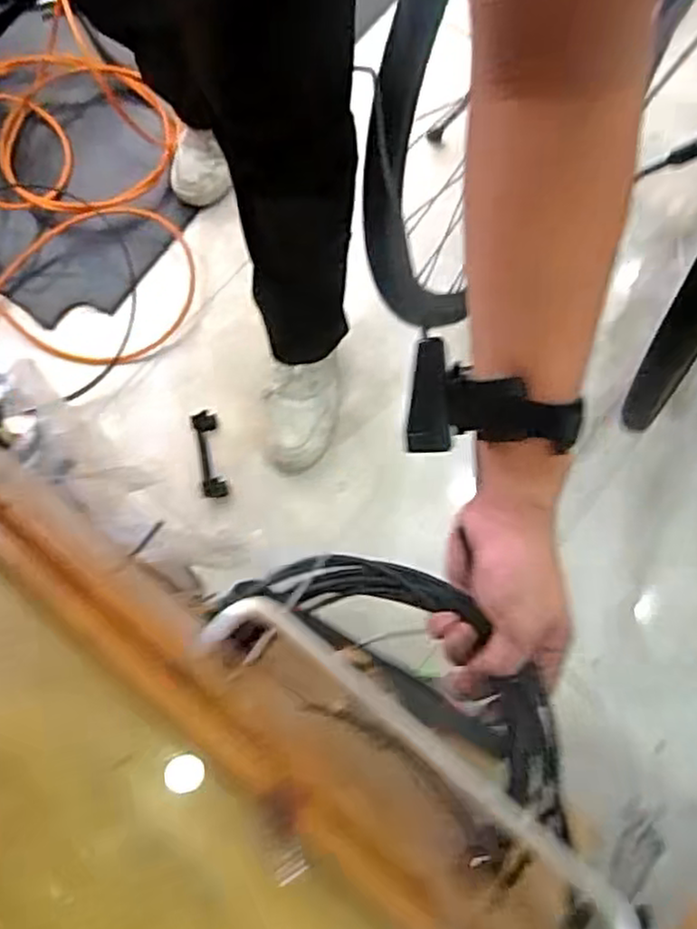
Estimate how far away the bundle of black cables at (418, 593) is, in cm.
43.2
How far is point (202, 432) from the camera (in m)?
1.00
